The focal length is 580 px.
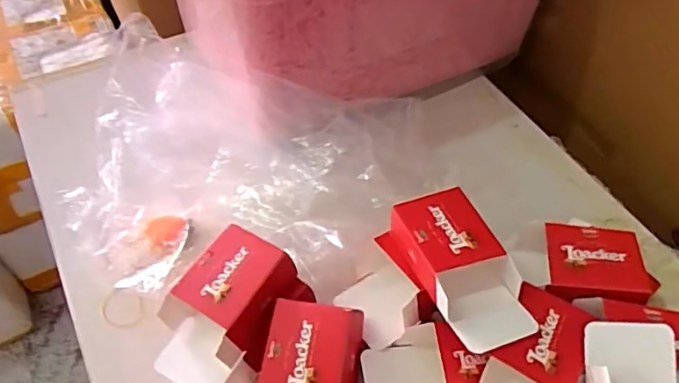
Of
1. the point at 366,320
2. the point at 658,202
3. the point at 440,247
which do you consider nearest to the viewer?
the point at 440,247

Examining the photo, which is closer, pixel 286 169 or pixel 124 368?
pixel 124 368

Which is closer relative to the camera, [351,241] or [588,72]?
[351,241]

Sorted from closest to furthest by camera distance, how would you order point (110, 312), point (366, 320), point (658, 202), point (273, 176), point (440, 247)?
1. point (440, 247)
2. point (366, 320)
3. point (110, 312)
4. point (273, 176)
5. point (658, 202)

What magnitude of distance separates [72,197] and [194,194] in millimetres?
145

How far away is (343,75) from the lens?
0.759 metres

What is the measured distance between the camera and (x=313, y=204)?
734mm

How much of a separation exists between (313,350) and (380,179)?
25.7cm

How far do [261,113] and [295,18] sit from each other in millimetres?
144

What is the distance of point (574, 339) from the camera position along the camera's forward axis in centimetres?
54.7

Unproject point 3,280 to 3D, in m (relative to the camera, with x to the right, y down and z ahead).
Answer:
(-0.779, 0.207, 1.338)

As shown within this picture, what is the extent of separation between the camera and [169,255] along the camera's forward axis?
0.707m

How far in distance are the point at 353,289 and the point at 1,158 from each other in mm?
836

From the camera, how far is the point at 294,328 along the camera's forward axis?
22.38 inches

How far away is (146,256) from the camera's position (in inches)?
28.47

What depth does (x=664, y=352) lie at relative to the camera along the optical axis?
52.0 centimetres

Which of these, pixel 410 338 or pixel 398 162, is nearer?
pixel 410 338

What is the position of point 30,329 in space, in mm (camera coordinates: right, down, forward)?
(-754, 338, 1407)

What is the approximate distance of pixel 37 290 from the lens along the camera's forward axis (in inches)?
55.81

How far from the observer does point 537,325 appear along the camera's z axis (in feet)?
1.782

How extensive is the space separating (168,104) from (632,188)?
0.721m

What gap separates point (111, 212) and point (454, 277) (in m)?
0.447

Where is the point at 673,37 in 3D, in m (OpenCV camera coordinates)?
(0.456, -0.211, 0.785)
